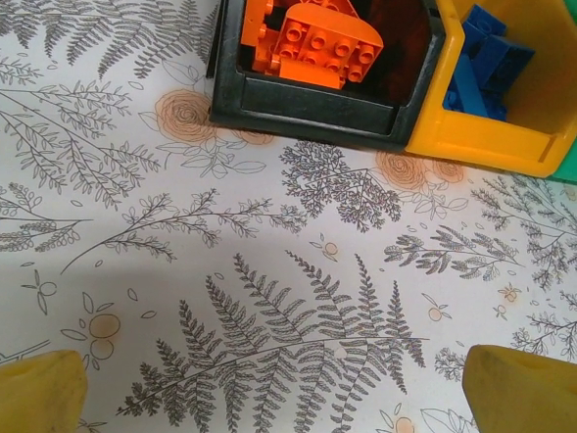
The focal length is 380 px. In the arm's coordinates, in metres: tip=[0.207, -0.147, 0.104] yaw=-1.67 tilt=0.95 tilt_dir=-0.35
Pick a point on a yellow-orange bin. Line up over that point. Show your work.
Yellow-orange bin: pixel (530, 144)
Going straight down, the gripper lands at: (208, 387)
Gap right in the picture ≈ 0.199 m
Gap up in the picture ≈ 0.147 m
Picture right, in the arm's axes = (cos(yaw), sin(yaw)) = (cos(-1.67), sin(-1.67)) = (-0.099, -0.995)
Picture up, in the arm's axes = (-sin(yaw), cos(yaw)) = (0.995, -0.099)
Move = gap right × picture right + gap up × picture up = 0.199 × (-0.099, -0.995) + 0.147 × (0.995, -0.099) = (0.127, -0.213) m
New position = tip + move = (0.207, -0.147) + (0.127, -0.213) = (0.334, -0.360) m
Length of the move = √(0.127² + (-0.213)²) = 0.248 m
Already lined up (within 0.02 m)? 0.248 ≥ 0.02, so no
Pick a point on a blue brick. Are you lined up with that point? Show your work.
Blue brick: pixel (502, 59)
Going straight down, the gripper lands at: (208, 387)
Gap right in the picture ≈ 0.188 m
Gap up in the picture ≈ 0.214 m
Picture right, in the arm's axes = (cos(yaw), sin(yaw)) = (cos(-1.67), sin(-1.67)) = (-0.099, -0.995)
Picture up, in the arm's axes = (-sin(yaw), cos(yaw)) = (0.995, -0.099)
Move = gap right × picture right + gap up × picture up = 0.188 × (-0.099, -0.995) + 0.214 × (0.995, -0.099) = (0.194, -0.208) m
New position = tip + move = (0.207, -0.147) + (0.194, -0.208) = (0.401, -0.355) m
Length of the move = √(0.194² + (-0.208)²) = 0.284 m
Lined up (within 0.02 m)? 0.284 ≥ 0.02, so no
